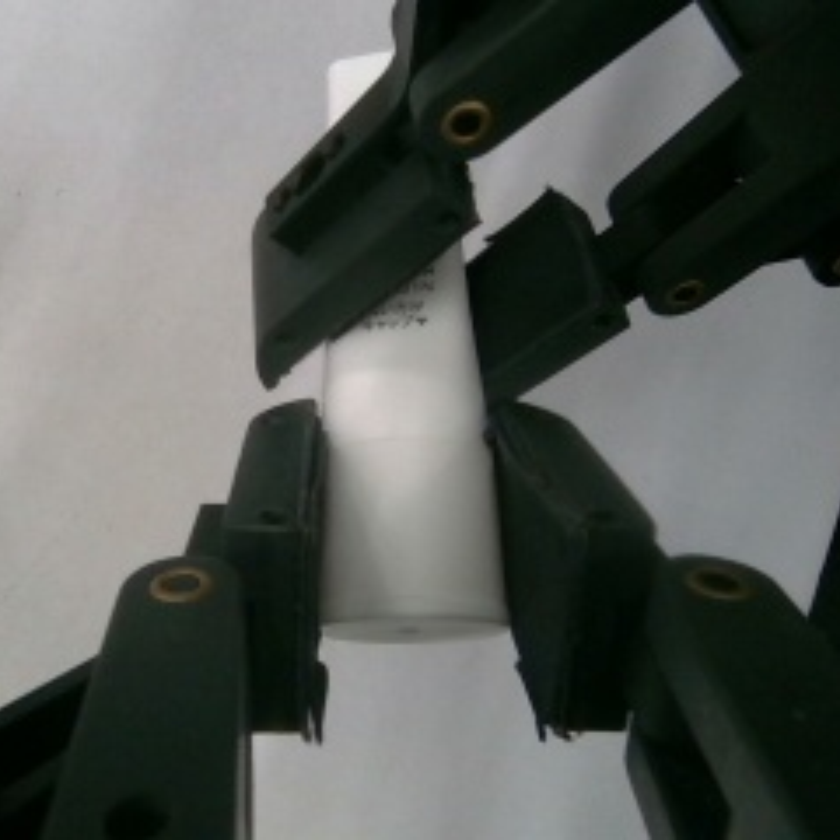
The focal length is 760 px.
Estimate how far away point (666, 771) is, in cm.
6.5
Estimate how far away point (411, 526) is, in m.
0.077
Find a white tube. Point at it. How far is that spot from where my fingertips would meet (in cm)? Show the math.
Where the fingertips would meet: pixel (391, 471), depth ≈ 11.4 cm
White tube: pixel (411, 568), depth ≈ 7.5 cm
Forward = object depth − fingertip depth = 7.5 − 11.4 = -3.9 cm
Right of the fingertips ≈ -0.1 cm
Down from the fingertips ≈ 0.7 cm
Straight-line distance = √(forward² + right² + down²) = √((-3.9)² + (-0.1)² + 0.7²) = 4.0 cm
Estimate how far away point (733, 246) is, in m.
0.098
